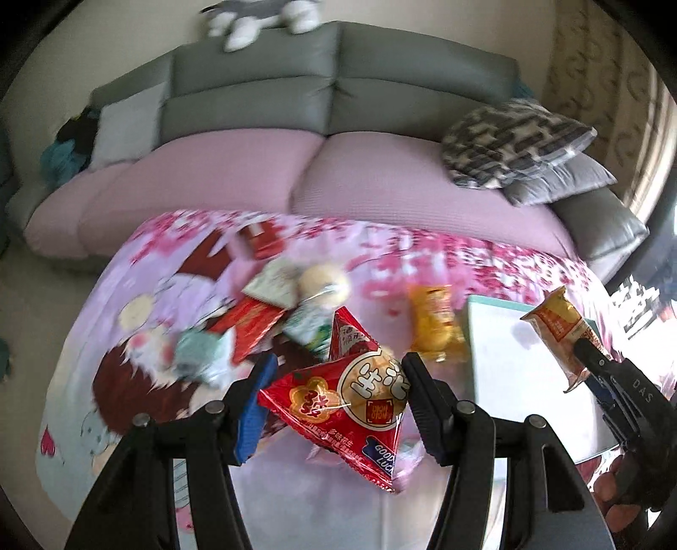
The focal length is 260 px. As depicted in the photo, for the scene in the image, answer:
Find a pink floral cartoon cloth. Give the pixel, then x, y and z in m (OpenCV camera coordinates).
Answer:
(140, 321), at (-0.263, 0.040, 0.273)

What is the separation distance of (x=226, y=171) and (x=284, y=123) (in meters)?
0.41

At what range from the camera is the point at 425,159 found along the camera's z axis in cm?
61.0

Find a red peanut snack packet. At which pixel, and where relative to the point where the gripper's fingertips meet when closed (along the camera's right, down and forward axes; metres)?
[342, 406], offset (0.002, 0.009, -0.037)

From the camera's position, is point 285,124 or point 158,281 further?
point 285,124

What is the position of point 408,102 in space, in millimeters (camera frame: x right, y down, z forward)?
(258, -682, 733)

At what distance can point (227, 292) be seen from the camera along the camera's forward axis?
0.32 metres

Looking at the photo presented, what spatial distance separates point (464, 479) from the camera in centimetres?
4.6

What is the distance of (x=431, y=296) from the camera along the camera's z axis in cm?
28.2

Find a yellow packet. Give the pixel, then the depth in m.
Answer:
[433, 323], 0.264 m

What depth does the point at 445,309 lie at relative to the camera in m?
0.27

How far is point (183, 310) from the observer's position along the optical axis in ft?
0.96

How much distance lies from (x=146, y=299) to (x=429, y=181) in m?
0.60

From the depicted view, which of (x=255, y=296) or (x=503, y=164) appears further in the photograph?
(x=503, y=164)

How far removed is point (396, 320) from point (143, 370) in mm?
321

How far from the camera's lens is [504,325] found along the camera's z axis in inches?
12.17

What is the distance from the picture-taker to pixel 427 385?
90 mm

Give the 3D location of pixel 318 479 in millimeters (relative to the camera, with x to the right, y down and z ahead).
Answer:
(-18, 176, 196)

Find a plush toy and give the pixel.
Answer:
[262,16]

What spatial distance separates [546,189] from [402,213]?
42.6 centimetres

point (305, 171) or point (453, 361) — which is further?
point (305, 171)
